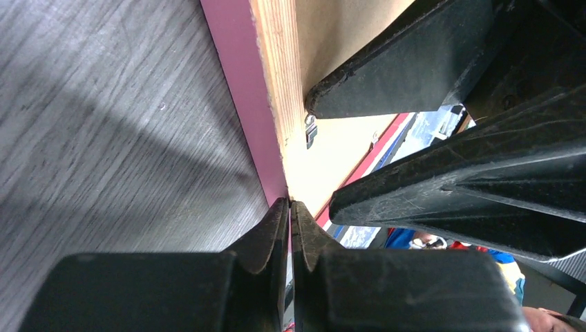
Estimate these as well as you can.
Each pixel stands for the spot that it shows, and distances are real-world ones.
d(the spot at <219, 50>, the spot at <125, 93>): 2.9 cm
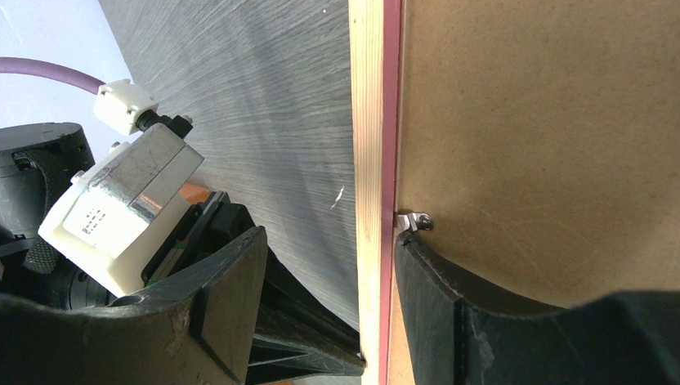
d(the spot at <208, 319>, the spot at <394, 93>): 8.3 cm
